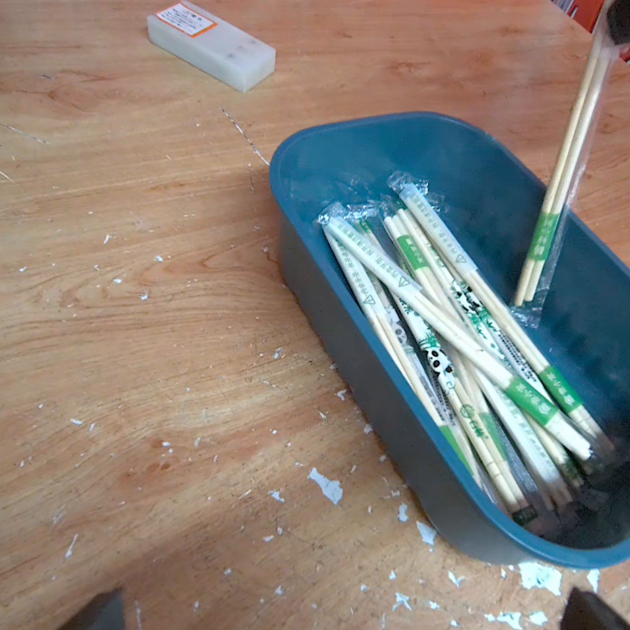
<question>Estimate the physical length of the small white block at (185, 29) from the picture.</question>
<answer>~103 mm</answer>
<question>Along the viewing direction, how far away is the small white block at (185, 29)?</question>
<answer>~368 mm</answer>
